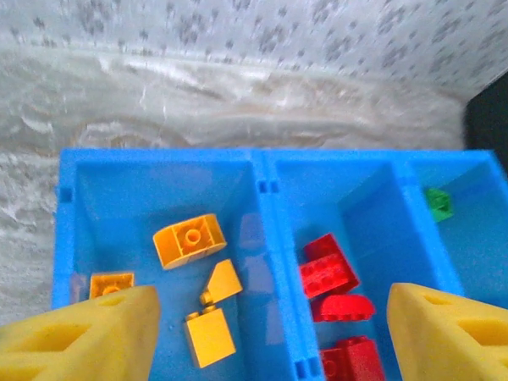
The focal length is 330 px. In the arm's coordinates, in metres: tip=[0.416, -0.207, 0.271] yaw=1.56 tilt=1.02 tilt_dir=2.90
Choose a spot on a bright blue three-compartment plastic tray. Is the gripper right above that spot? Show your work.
Bright blue three-compartment plastic tray: at (128, 203)
Going straight down, the gripper lands at: (175, 349)
Error right in the picture ≈ -0.063 m
Error up in the picture ≈ 0.118 m
Picture right, in the arm's axes = (cos(yaw), sin(yaw)) = (cos(1.56), sin(1.56)) = (0.011, 1.000)
Picture up, in the arm's axes = (-sin(yaw), cos(yaw)) = (-1.000, 0.011)
Move = error right × picture right + error up × picture up = -0.063 × (0.011, 1.000) + 0.118 × (-1.000, 0.011) = (-0.119, -0.062) m
Goal = tip + move = (0.416, -0.207) + (-0.119, -0.062) = (0.297, -0.269) m
Length of the move = √((-0.119)² + (-0.062)²) = 0.134 m
Lined up (within 0.02 m)? 0.134 ≥ 0.02, so no
